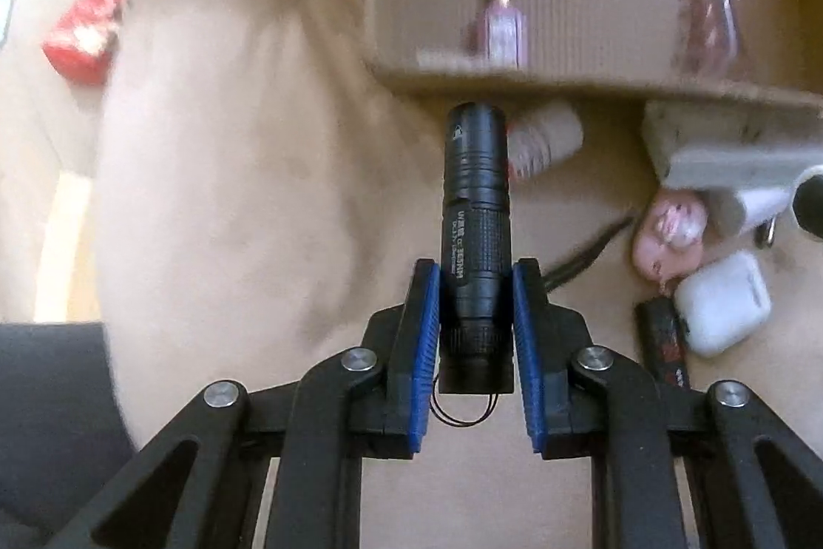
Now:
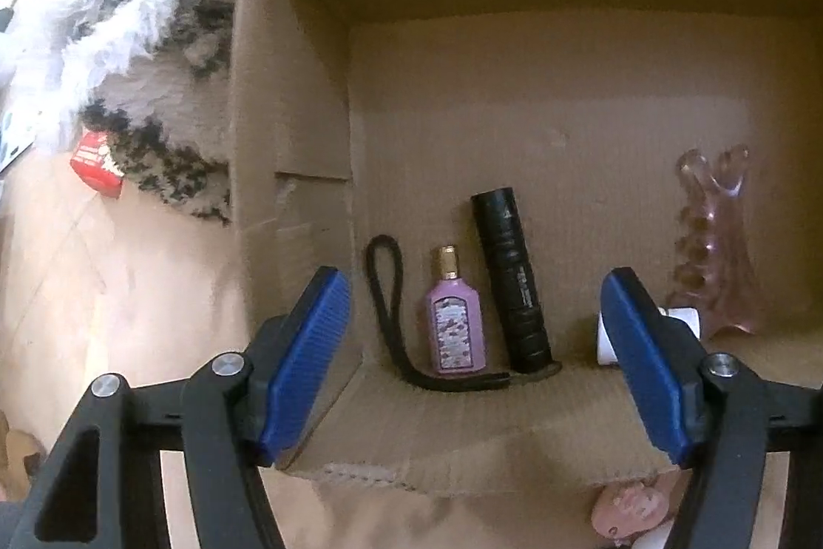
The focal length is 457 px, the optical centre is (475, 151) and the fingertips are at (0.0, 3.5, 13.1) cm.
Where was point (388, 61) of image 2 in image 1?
out of view
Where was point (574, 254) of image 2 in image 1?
[597, 6]
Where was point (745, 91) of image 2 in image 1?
out of view
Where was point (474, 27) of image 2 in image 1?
out of view
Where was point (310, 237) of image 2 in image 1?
out of view
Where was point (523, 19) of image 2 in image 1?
out of view
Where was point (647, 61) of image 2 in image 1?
out of view
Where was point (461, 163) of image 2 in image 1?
out of view
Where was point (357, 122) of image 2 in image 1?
out of view
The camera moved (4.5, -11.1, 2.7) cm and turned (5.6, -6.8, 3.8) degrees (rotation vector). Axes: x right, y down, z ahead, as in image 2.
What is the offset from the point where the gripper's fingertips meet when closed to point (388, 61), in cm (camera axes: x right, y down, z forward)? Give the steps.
In image 1: out of view, so can't triangulate
Depth by eye ≈ 21.9 cm
Right of the camera ≈ -4.3 cm
Down from the camera ≈ -4.4 cm
Offset = (right, down, depth) - fingertips = (-4.3, -4.4, 21.9) - (0.0, 3.5, 13.1) = (-4.3, -7.9, 8.8) cm
Is that point where the fingertips would close? no
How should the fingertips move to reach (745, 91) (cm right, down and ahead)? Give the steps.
In image 1: out of view, so can't triangulate
Depth by eye ≈ 21.1 cm
Right of the camera ≈ 14.4 cm
Down from the camera ≈ -3.2 cm
Offset = (right, down, depth) - fingertips = (14.4, -3.2, 21.1) - (0.0, 3.5, 13.1) = (14.4, -6.7, 8.0) cm
Is that point where the fingertips would close? no
